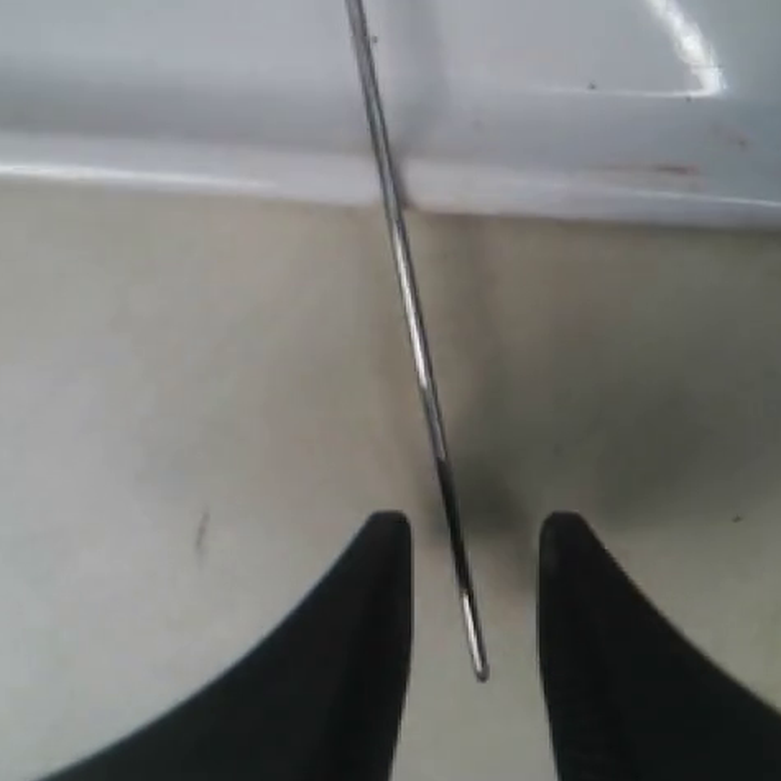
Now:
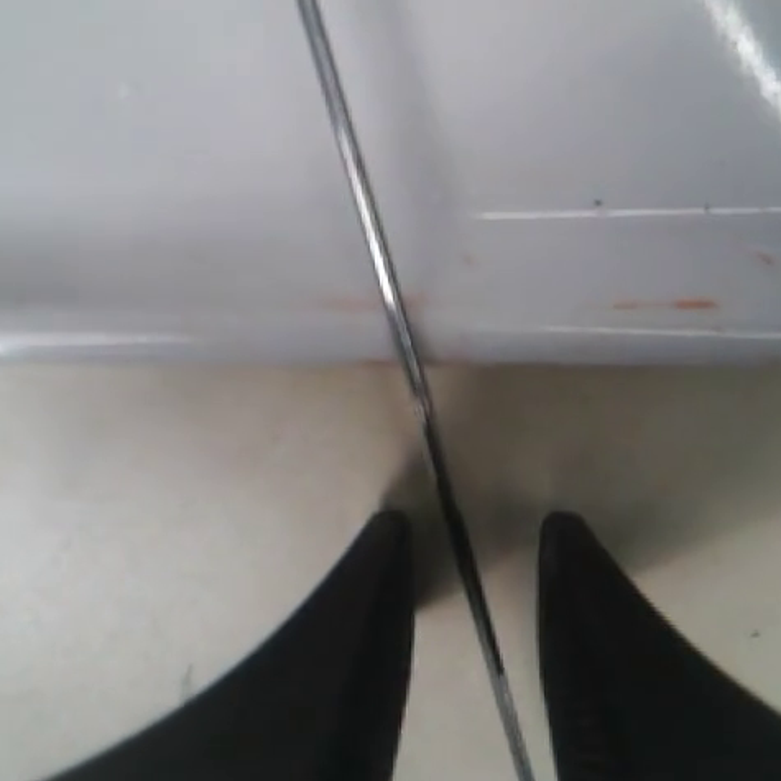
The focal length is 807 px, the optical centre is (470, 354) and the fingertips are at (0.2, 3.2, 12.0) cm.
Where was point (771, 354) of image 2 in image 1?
[745, 216]
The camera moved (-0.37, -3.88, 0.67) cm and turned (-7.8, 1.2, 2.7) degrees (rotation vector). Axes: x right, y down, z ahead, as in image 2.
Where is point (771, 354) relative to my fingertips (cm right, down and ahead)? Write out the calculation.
Same point in image 1: (745, 216)
Lens distortion: small
Without the rotation = (745, 216) rotated by (7.8, -1.2, -2.7) degrees = (726, 88)
Parallax in y = 88 - 354 = -266 px
Pixels from centre = 88 - 354 = -266 px
Depth = (focal length · move down - pixels from centre · move ahead) / parallax = (807 · (-3.88) - (-266) · 0.67) / (-266) = (-3131.16 - (-178.22)) / (-266) = -2952.94 / (-266) = 11.1 cm
Right of the camera = (x - centre x) · depth / focal length = (771 - 470) · 11.1 / 807 = 4.1 cm
Down from the camera = (y - centre y) · depth / focal length = (354 - 354) · 11.1 / 807 = 0.0 cm
From the fingertips = (right, down, depth) - fingertips = (4.1, 0.0, 11.1) - (0.2, 3.2, 12.0) = (3.9, -3.2, -0.9) cm
Between the fingers? no
